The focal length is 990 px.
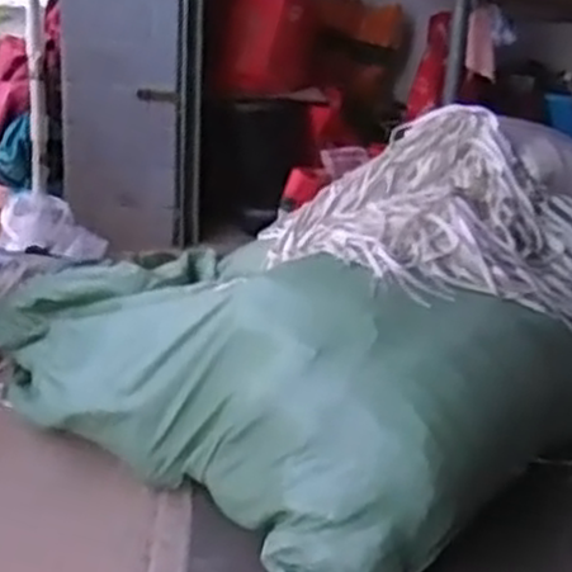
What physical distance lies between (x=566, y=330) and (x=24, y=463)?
93.7 centimetres

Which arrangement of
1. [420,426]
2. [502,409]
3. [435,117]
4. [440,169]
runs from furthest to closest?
[435,117]
[440,169]
[502,409]
[420,426]

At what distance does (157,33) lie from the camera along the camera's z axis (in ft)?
8.208

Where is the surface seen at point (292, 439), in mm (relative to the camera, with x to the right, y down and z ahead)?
(9, 205, 1332)

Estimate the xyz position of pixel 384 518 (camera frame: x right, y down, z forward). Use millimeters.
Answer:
(130, 303, 1300)

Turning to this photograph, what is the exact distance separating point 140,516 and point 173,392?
0.244 m

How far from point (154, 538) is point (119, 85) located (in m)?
1.389

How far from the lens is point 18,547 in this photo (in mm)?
1531

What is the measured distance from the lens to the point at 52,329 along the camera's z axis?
1.785 m

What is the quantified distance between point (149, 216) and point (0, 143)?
448mm

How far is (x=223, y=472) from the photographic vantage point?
1.446 meters

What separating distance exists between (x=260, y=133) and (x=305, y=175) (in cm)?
15.9

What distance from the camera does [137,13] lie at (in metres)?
2.496

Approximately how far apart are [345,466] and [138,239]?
153.8cm

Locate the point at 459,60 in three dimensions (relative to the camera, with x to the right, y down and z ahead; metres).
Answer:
(0.497, -0.646, 2.805)

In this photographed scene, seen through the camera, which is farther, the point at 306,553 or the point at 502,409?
the point at 502,409

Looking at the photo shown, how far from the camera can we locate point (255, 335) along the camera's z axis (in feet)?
4.610

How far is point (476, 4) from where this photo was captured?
2806 millimetres

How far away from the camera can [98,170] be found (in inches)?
105.05

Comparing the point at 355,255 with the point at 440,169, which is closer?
the point at 355,255

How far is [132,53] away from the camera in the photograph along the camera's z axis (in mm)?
2539

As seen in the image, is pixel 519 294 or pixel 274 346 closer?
pixel 274 346

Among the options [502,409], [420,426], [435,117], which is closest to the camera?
[420,426]
